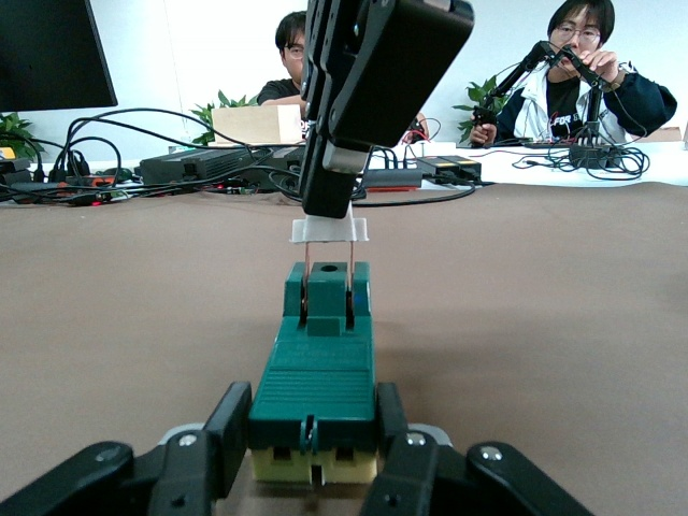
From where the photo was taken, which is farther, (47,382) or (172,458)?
(47,382)

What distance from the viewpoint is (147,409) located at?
0.627 feet

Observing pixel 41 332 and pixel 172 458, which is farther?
pixel 41 332

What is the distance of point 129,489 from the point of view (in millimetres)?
103

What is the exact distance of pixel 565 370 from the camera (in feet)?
0.674

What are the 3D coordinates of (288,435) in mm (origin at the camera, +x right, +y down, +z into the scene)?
(-20, 58, 138)

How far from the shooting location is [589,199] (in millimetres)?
542

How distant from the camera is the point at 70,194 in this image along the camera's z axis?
675 millimetres

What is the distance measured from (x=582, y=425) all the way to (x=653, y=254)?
0.250 metres

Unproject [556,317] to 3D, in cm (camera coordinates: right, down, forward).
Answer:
(12.8, 3.4, 25.4)

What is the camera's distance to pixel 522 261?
1.129 feet

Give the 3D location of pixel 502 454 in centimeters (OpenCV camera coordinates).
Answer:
(4.0, 4.9, 10.6)

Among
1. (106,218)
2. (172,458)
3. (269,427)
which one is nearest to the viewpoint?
(172,458)

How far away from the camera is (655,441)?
0.161 metres

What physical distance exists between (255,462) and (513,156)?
1.025 meters

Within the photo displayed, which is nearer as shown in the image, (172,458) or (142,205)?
(172,458)

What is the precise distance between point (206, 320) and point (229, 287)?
0.176 ft

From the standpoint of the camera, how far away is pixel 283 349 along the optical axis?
175mm

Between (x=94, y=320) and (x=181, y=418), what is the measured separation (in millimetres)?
136

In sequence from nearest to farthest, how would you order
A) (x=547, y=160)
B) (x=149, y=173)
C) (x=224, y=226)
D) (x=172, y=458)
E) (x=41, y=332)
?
(x=172, y=458)
(x=41, y=332)
(x=224, y=226)
(x=149, y=173)
(x=547, y=160)

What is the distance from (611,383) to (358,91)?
0.174 meters

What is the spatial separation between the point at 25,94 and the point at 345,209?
86.1cm

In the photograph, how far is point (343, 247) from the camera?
1.296 feet
